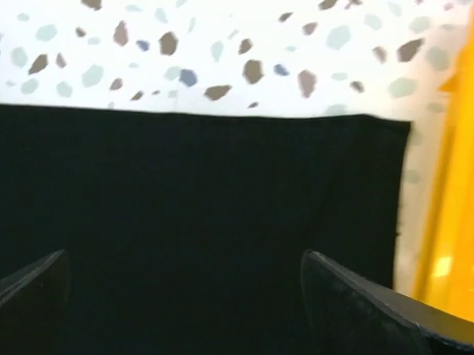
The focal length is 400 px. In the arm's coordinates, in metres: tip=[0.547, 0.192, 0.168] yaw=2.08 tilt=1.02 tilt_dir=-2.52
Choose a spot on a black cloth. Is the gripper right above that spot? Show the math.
Black cloth: at (185, 217)
Where the gripper would land: (222, 264)
Gap right in the picture ≈ -0.026 m
Gap up in the picture ≈ 0.035 m
Picture right, in the arm's axes = (cos(yaw), sin(yaw)) = (cos(2.08), sin(2.08)) = (-0.487, 0.873)
Picture up, in the arm's axes = (-sin(yaw), cos(yaw)) = (-0.873, -0.487)
Move = gap right · picture right + gap up · picture up = -0.026 · (-0.487, 0.873) + 0.035 · (-0.873, -0.487) = (-0.018, -0.040) m
Target = tip + move = (0.547, 0.192) + (-0.018, -0.040) = (0.529, 0.152) m
Distance to move = √((-0.018)² + (-0.040)²) = 0.044 m
Lined up (within 0.02 m)? 0.044 ≥ 0.02, so no
